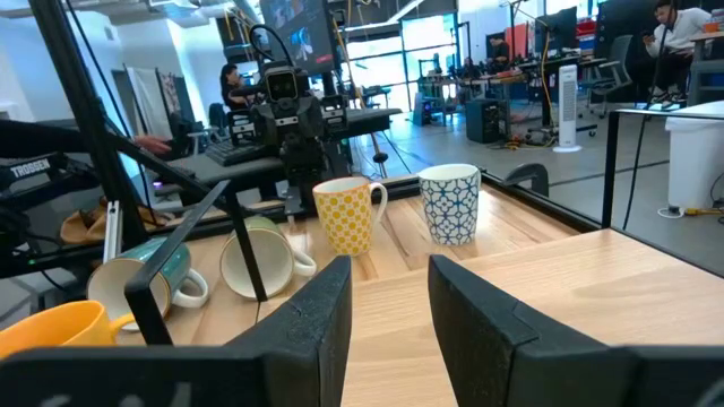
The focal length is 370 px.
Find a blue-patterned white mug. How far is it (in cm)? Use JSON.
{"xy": [450, 180], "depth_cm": 50.2}
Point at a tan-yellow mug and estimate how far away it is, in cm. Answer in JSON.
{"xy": [74, 323], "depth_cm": 33.6}
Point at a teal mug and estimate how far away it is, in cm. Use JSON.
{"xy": [119, 269], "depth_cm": 44.2}
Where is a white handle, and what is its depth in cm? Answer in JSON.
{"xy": [378, 218], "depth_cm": 62.9}
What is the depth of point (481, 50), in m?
5.031
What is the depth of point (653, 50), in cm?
411.2
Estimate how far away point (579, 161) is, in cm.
368.6
